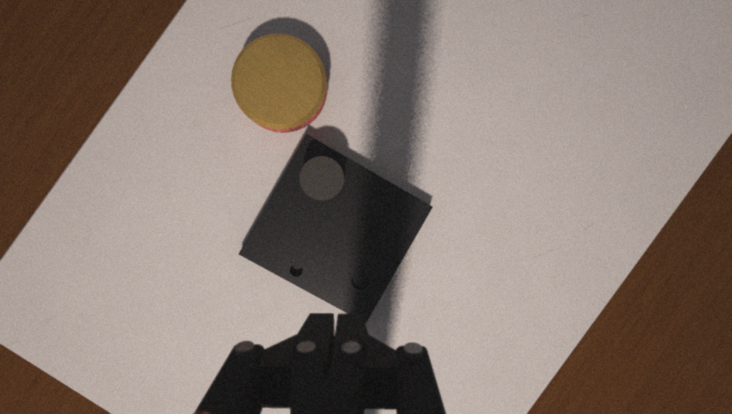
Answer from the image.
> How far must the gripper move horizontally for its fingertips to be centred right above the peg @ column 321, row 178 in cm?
4.9 centimetres
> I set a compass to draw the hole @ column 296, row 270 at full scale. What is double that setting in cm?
1.2 centimetres
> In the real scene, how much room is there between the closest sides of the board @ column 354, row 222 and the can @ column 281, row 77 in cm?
0.7 centimetres
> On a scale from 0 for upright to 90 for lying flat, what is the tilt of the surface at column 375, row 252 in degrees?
90°
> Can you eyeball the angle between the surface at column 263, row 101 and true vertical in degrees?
90°
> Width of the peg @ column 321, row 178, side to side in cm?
3.9 centimetres
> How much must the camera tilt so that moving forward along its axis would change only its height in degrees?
5°
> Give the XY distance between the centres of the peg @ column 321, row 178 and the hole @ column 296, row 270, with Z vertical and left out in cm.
9.2 centimetres
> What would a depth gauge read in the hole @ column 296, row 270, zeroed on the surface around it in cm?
0.8 centimetres
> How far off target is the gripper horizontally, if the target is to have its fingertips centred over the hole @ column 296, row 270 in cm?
5.7 centimetres
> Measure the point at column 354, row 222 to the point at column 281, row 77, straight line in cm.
14.8 centimetres
